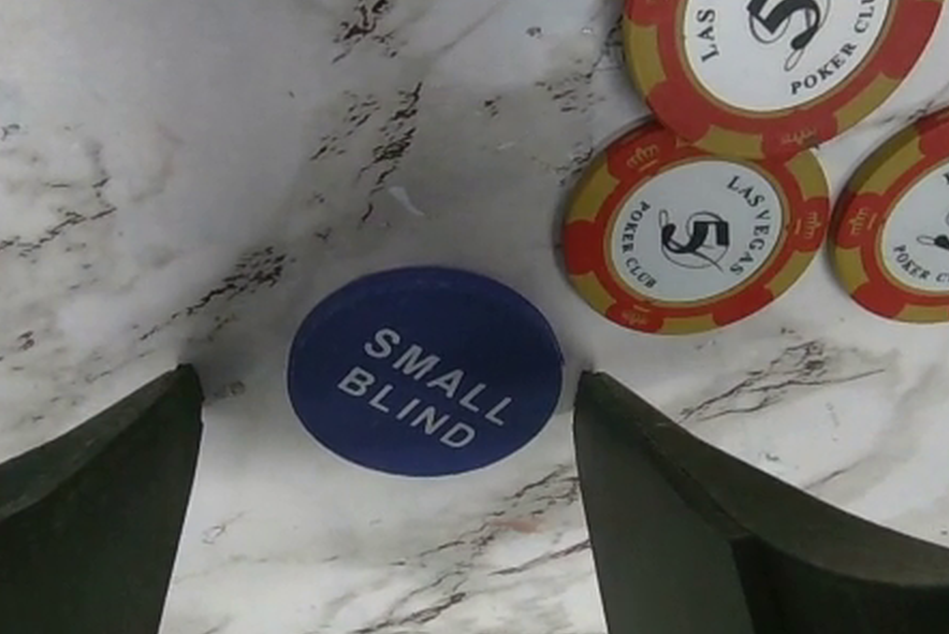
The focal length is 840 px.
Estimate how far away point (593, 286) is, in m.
0.135
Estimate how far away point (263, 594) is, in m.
0.192
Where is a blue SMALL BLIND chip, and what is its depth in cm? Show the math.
Position in the image: (426, 368)
Edge pixels: (288, 371), (561, 371)
Size in pixels = 561 - 288 = 273 px
Actual size ≈ 4.7 cm
Distance from the camera = focal length × actual size / size in pixels = 840 × 4.7 / 273 = 14.5 cm
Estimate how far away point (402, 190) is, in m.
0.126
